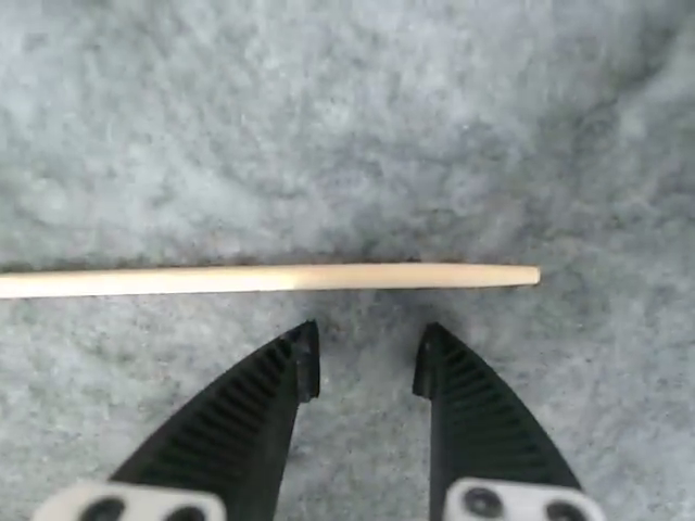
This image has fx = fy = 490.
What is the distance between the camera and the surface at (121, 242)?
A: 2.2 inches
B: 4.4 inches
B
What depth would a depth sensor at the camera report for the surface at (184, 356)?
A: 10.5 inches
B: 4.9 inches
B
Which is the far one, the surface at (225, 35) or the surface at (117, 297)?
A: the surface at (225, 35)
B: the surface at (117, 297)
B
depth from camera for the surface at (171, 282)
A: 3.0 inches
B: 2.1 inches
C: 4.4 inches
C
